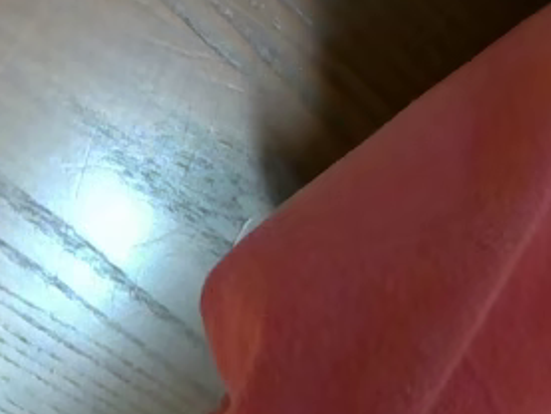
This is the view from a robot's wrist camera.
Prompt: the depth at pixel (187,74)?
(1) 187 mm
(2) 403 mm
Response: 1

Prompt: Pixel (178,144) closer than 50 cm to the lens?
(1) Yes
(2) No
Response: 1

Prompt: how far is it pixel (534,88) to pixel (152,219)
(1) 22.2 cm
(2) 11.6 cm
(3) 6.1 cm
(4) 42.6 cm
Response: 2

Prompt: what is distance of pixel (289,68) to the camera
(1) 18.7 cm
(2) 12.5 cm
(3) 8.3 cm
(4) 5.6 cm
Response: 1

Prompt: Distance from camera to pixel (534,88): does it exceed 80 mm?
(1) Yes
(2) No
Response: 1

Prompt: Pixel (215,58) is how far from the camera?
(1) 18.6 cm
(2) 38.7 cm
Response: 1

